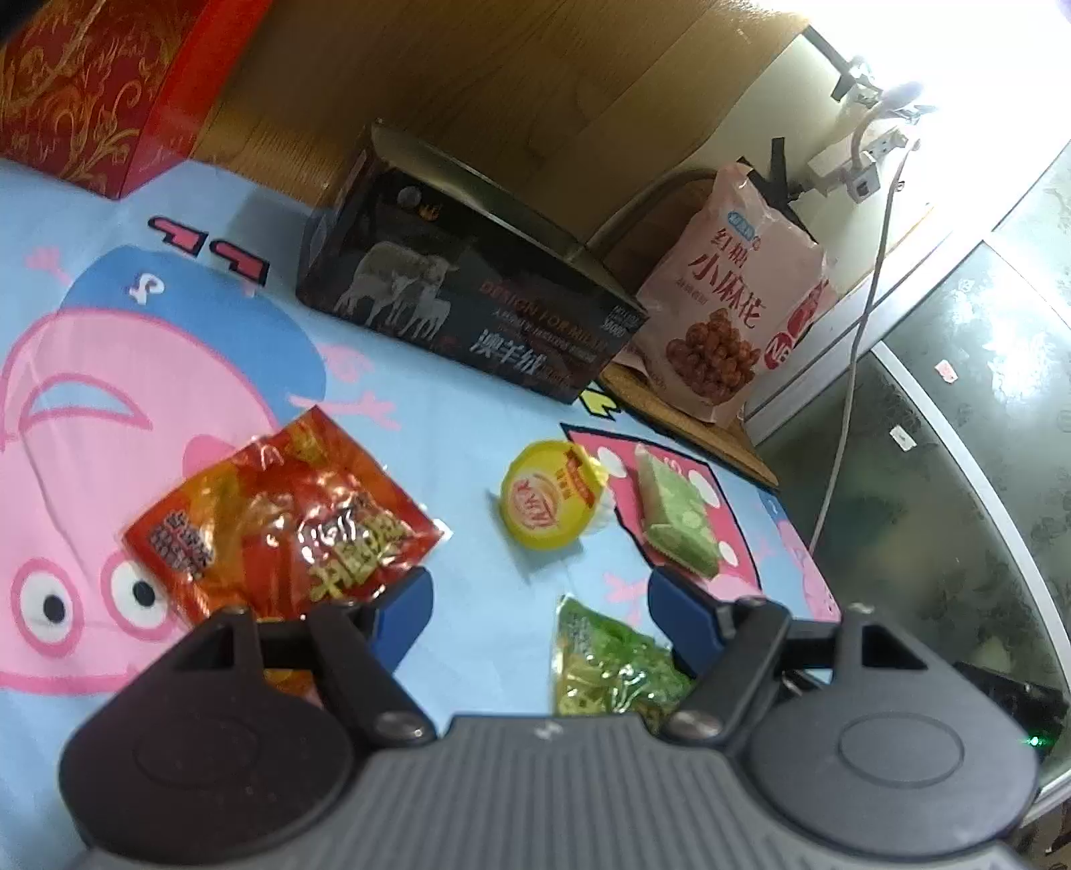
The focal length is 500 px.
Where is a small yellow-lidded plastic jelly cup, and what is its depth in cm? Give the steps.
Position in the image: (549, 496)
Edge pixels: (505, 526), (598, 460)
Span in the image = sqrt((598 - 505)^2 + (526 - 460)^2) = 114 px
Physical span ≈ 5.0 cm
Depth = focal length * physical span / span in the image = 500 * 5.0 / 114 = 21.9 cm
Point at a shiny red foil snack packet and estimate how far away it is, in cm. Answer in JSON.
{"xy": [280, 523], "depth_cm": 13.3}
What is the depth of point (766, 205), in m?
0.425
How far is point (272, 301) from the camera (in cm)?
20.6
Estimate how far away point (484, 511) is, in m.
0.216
